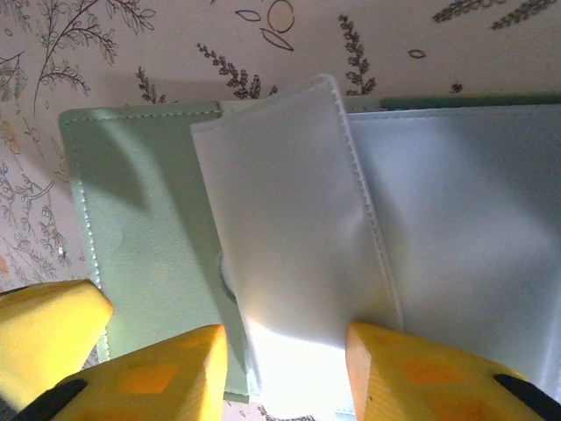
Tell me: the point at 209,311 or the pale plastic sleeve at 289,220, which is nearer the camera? The pale plastic sleeve at 289,220
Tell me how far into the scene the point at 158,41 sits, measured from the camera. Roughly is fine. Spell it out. Four inches
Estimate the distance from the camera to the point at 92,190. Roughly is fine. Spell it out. Five inches
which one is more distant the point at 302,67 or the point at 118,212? The point at 118,212
